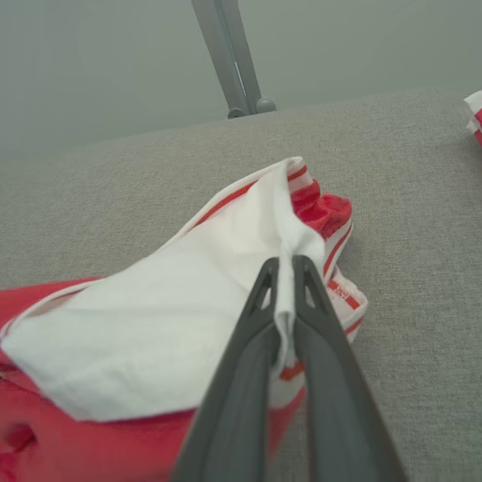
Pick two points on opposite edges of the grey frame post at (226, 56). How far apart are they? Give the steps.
True span ≈ 6.5 cm
Opposite edges: (212, 61), (249, 50)
Apparent span = sqrt((249 - 212)^2 + (61 - 50)^2) = 39 px
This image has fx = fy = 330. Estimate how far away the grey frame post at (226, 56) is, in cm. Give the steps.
Depth = focal length * true span / apparent span = 330 * 6.5 / 39 = 55.0 cm
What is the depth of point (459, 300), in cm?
17.4
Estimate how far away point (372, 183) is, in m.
0.241
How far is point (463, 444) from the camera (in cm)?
13.7
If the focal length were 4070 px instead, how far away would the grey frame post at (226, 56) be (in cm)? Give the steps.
Depth = focal length * true span / apparent span = 4070 * 6.5 / 39 = 678.3 cm
